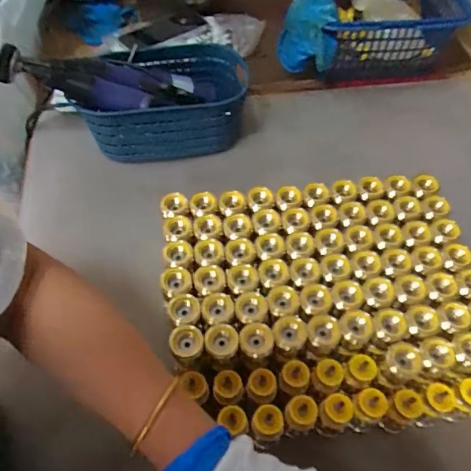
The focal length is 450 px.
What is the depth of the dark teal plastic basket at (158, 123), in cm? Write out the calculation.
Edge pixels: (75, 106), (248, 86)
Actual size ≈ 24.6 cm
Size in pixels = √((248 - 75)² + (106 - 86)²) = 174 px
Depth = focal length · actual size / size in pixels = 450 · 24.6 / 174 = 63.6 cm
